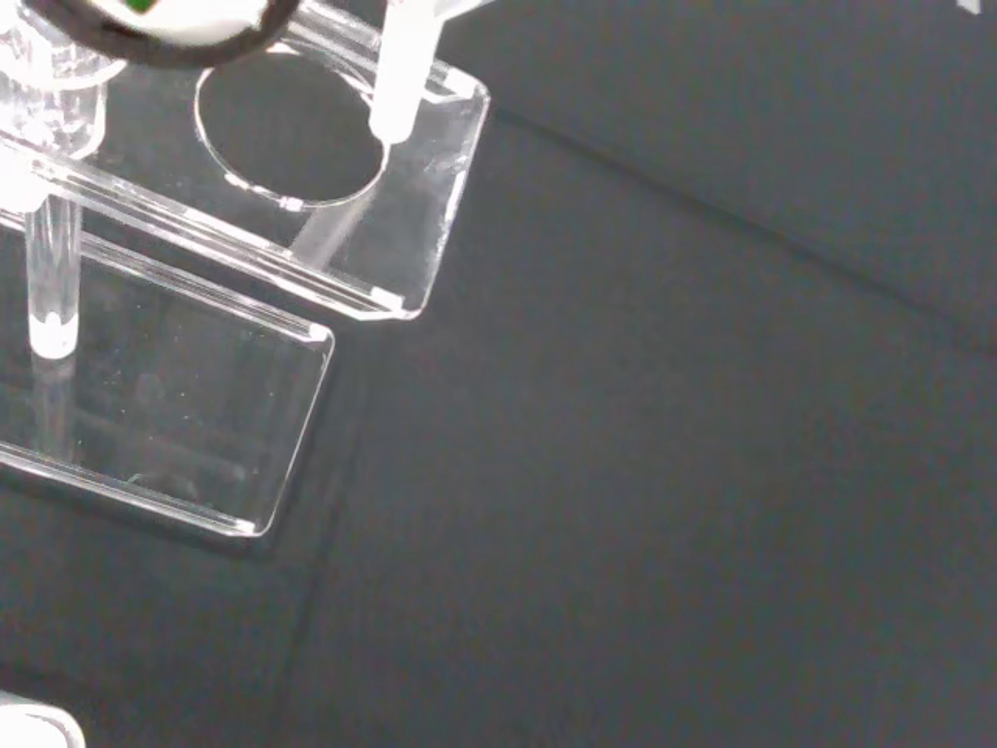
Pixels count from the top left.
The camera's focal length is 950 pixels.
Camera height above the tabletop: 37.3 centimeters.
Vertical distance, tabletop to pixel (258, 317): 0.0 centimeters.
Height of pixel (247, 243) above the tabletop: 18.6 centimeters.
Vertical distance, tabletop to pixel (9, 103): 18.4 centimeters.
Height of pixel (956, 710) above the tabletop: 0.0 centimeters.
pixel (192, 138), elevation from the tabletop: 18.7 centimeters.
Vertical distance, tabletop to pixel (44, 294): 5.7 centimeters.
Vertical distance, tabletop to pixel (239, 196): 18.7 centimeters.
